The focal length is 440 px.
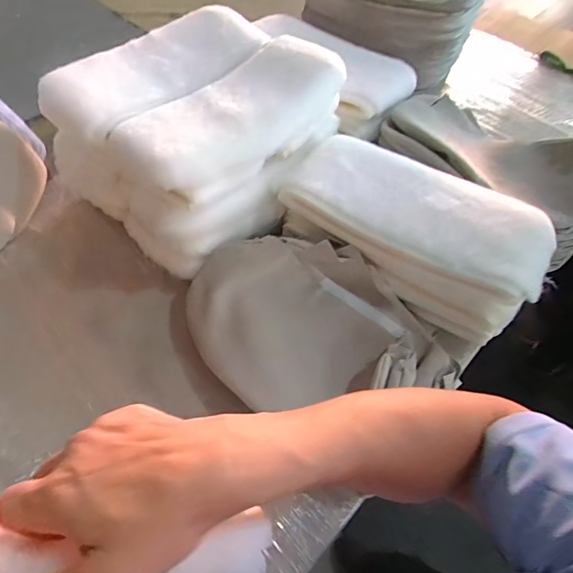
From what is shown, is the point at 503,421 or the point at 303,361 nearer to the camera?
the point at 503,421

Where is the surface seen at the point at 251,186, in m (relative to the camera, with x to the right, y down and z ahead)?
(-0.065, -0.189, 0.837)

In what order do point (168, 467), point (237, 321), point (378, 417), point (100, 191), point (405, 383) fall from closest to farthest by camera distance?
point (168, 467)
point (378, 417)
point (405, 383)
point (237, 321)
point (100, 191)

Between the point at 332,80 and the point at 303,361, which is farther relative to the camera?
the point at 332,80

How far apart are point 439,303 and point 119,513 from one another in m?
0.650

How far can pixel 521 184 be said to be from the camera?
1.101m

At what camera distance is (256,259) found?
82.4cm

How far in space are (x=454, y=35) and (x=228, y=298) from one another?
2.927ft

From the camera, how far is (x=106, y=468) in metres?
0.254

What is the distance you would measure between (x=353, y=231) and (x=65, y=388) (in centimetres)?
59.7

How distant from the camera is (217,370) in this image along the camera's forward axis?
75.0cm

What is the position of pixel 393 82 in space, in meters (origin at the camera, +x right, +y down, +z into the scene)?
(0.246, -0.468, 1.022)

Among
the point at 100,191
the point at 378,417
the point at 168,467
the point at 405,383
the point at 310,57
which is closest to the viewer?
the point at 168,467

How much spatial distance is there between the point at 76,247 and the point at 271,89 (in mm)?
534

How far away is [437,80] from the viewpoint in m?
1.253

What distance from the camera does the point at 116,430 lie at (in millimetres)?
280

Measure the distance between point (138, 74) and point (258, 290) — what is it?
503mm

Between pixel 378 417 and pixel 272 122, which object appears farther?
pixel 272 122

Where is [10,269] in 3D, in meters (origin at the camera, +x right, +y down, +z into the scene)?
(-0.577, -0.035, 0.930)

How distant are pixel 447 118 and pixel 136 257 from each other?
766 mm

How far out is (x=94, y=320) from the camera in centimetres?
86.3

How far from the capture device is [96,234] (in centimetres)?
98.3

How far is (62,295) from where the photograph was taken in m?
0.881
